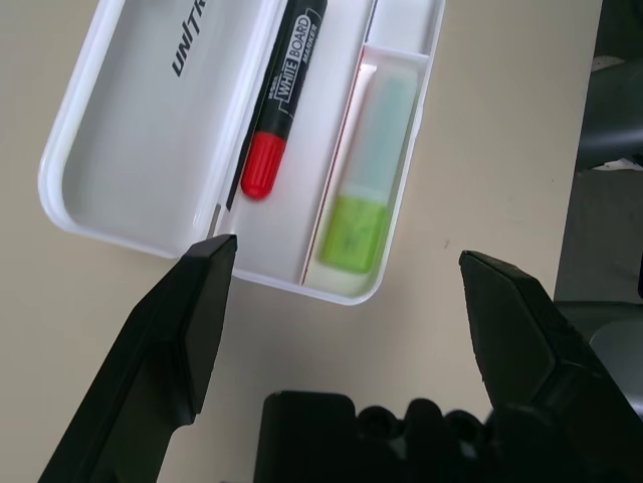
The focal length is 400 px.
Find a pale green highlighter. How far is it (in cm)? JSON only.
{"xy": [360, 213], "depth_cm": 19.4}
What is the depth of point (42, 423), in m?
0.193
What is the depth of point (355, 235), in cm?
19.3
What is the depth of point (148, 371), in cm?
7.2
